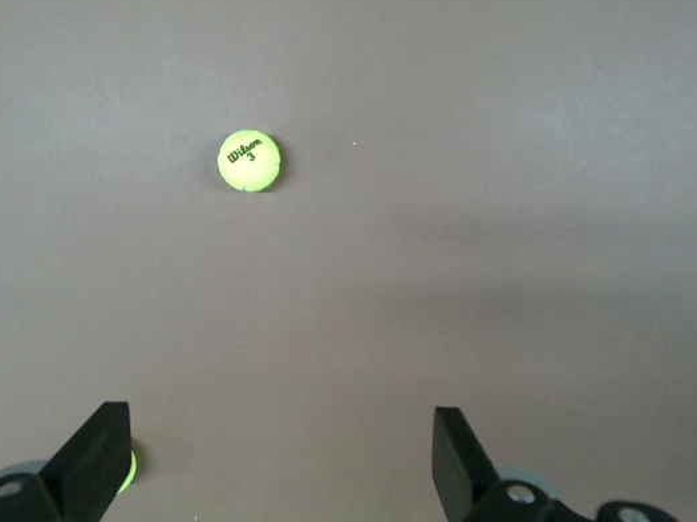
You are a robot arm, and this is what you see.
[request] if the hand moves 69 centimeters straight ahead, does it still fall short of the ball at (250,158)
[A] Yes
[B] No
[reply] B
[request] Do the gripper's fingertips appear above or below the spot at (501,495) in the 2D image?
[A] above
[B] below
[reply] A
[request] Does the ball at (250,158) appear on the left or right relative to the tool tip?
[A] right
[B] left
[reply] B
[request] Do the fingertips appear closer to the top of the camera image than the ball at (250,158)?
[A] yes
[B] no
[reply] B
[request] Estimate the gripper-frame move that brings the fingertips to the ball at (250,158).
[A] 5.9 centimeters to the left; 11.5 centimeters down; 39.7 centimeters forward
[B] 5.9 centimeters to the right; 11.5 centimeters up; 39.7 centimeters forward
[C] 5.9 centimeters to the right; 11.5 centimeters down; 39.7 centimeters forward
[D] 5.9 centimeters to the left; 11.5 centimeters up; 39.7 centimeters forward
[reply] D
